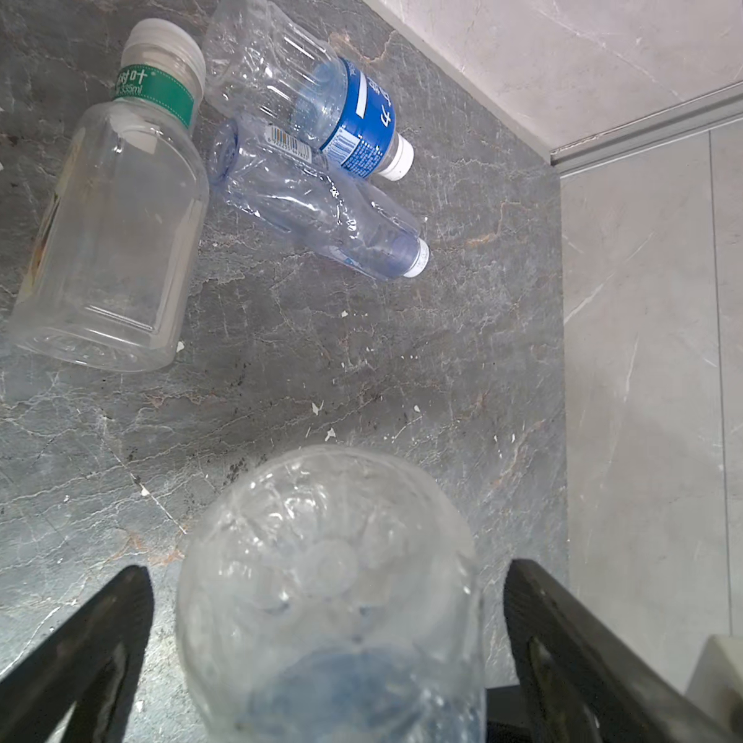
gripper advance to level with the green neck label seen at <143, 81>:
17 cm.
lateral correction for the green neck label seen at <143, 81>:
9 cm to the left.
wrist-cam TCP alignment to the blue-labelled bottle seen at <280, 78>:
3 cm to the left / 11 cm up.
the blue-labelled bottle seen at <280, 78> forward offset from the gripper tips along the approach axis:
21 cm.
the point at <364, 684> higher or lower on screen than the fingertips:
Lower.
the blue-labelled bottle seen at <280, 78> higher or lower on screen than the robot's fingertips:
Higher.
